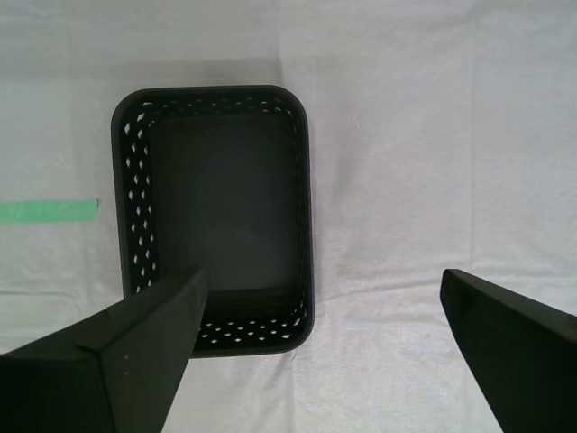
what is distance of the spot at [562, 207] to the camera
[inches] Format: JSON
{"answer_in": 12.6}
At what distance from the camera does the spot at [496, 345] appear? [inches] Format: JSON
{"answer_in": 3.2}
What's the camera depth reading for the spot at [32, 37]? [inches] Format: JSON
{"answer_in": 11.2}
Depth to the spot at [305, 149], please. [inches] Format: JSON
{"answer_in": 9.9}
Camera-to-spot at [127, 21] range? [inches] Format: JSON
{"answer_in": 11.3}
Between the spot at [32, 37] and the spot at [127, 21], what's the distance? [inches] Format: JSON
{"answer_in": 3.1}
